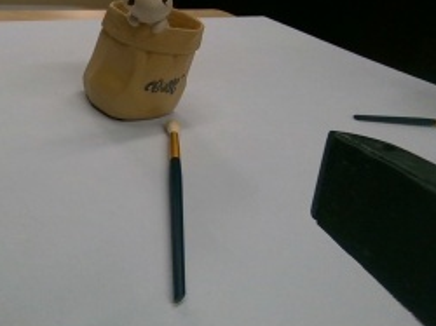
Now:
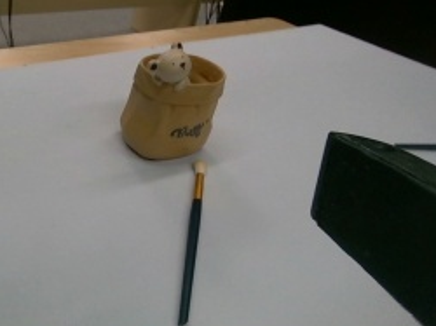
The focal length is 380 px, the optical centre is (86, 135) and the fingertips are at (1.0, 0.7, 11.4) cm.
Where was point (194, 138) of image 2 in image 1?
[168, 95]
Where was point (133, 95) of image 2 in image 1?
[101, 43]
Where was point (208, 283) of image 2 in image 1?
[201, 251]
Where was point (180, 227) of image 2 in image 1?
[160, 191]
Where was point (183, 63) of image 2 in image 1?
out of view
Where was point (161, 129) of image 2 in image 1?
[134, 82]
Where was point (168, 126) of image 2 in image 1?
[142, 78]
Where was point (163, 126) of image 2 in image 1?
[136, 78]
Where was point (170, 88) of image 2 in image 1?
[147, 30]
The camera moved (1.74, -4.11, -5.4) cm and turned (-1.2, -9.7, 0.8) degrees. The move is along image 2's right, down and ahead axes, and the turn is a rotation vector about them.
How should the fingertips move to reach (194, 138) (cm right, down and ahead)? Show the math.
Same point in image 1: (168, 95)
Lens distortion: small
Without the rotation = (168, 95) rotated by (1.2, 9.7, -0.8) degrees = (238, 83)
Shift in y = 83 - 138 = -55 px
Pixels from centre = 83 - 135 = -52 px
Depth = (focal length · move down - pixels from centre · move ahead) / shift = (380 · (-4.11) - (-52) · (-5.4)) / (-55) = (-1561.8 - 280.8) / (-55) = -1842.6 / (-55) = 33.5 cm
Right of the camera = (x - centre x) · depth / focal length = (194 - 86) · 33.5 / 380 = 9.5 cm
Down from the camera = (y - centre y) · depth / focal length = (138 - 135) · 33.5 / 380 = 0.3 cm
From the fingertips = (right, down, depth) - fingertips = (9.5, 0.3, 33.5) - (1.0, 0.7, 11.4) = (8.5, -0.4, 22.1) cm
Is that point where the fingertips would close? no
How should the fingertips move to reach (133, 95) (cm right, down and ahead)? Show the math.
Same point in image 1: (101, 43)
Lens distortion: small
Without the rotation = (101, 43) rotated by (1.2, 9.7, -0.8) degrees = (165, 32)
Shift in y = 32 - 95 = -63 px
Pixels from centre = 32 - 135 = -103 px
Depth = (focal length · move down - pixels from centre · move ahead) / shift = (380 · (-4.11) - (-103) · (-5.4)) / (-63) = (-1561.8 - 556.2) / (-63) = -2118 / (-63) = 33.6 cm
Right of the camera = (x - centre x) · depth / focal length = (133 - 86) · 33.6 / 380 = 4.2 cm
Down from the camera = (y - centre y) · depth / focal length = (95 - 135) · 33.6 / 380 = -3.5 cm
From the fingertips = (right, down, depth) - fingertips = (4.2, -3.5, 33.6) - (1.0, 0.7, 11.4) = (3.2, -4.2, 22.2) cm
Is that point where the fingertips would close? no
